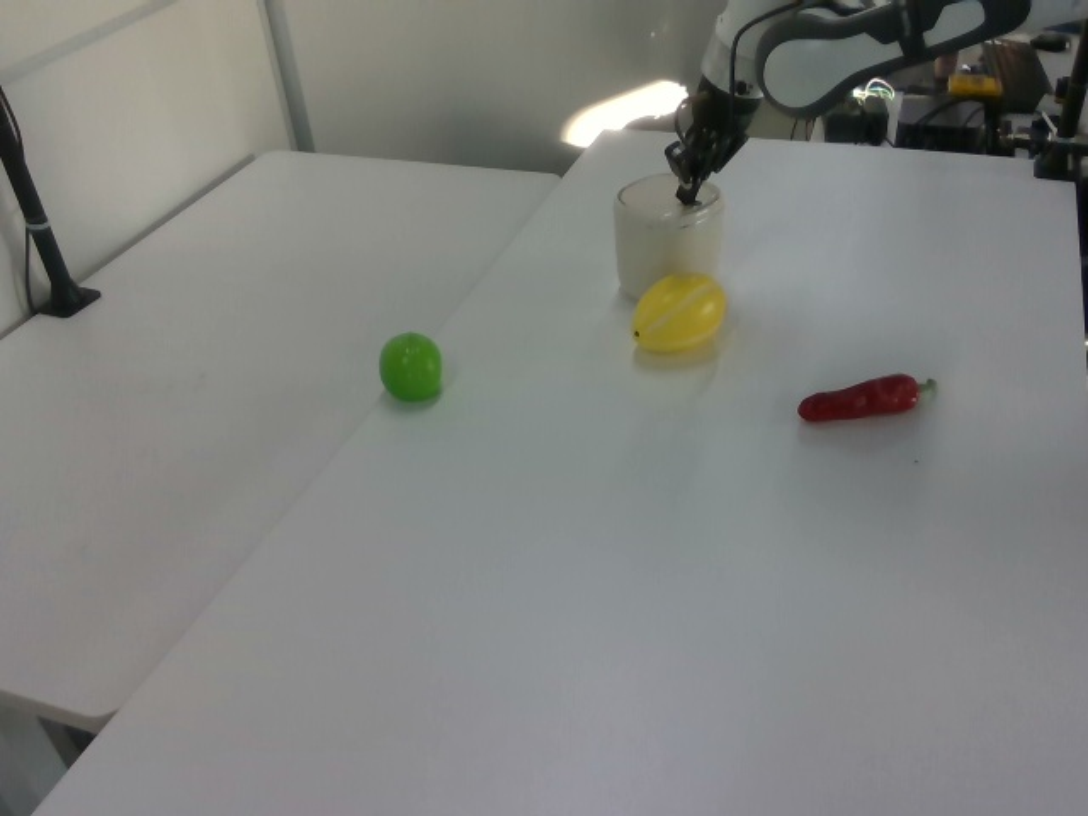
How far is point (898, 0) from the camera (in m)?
0.959
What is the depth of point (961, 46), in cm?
94.3
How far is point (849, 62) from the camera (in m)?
0.988
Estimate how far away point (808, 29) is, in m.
0.997
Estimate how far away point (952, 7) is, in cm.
92.5
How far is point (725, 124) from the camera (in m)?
1.200
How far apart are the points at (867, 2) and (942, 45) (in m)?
0.141
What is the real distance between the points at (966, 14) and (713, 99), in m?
0.320
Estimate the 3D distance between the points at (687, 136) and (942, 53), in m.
0.343
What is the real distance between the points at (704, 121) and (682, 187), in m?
0.115
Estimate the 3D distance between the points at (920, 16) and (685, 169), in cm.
36.1
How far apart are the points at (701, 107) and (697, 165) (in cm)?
8.4
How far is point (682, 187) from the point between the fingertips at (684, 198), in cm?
2.6
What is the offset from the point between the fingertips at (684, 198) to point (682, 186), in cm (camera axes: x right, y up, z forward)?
-0.6, 1.0, -2.6
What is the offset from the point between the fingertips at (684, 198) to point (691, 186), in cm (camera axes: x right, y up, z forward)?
0.5, 0.9, -2.8
